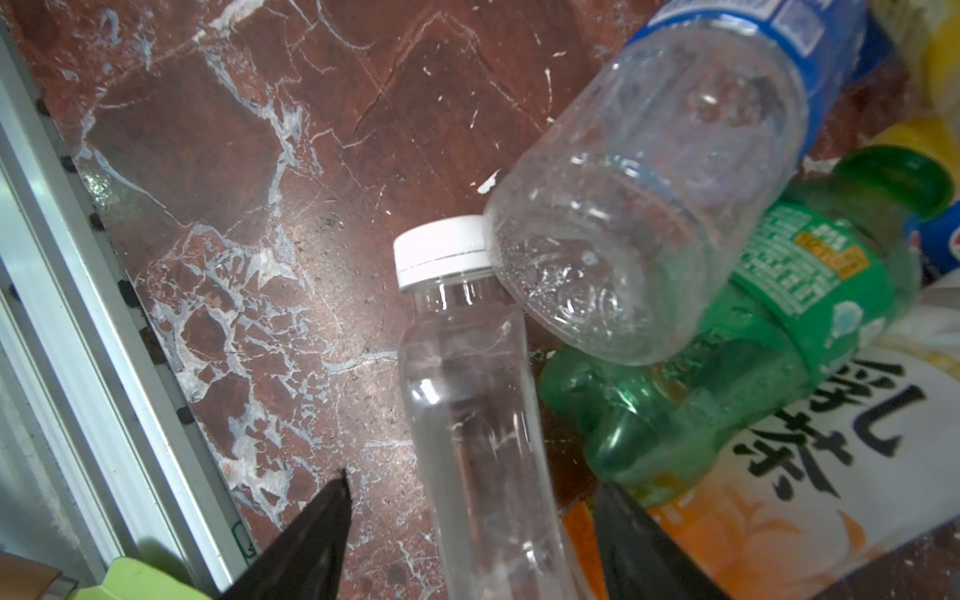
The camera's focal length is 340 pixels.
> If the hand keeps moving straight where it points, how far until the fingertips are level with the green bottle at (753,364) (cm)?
Approximately 1.8 cm.
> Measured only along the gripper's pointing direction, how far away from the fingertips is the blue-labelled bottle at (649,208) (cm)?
I'd say 1.2 cm.
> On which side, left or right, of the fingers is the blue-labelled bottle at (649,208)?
The answer is right.
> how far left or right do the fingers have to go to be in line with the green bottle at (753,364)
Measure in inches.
Maybe 3.3 in to the right.
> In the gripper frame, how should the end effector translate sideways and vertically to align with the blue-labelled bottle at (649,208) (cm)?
You'd move 4.1 cm to the right and 7.2 cm up.
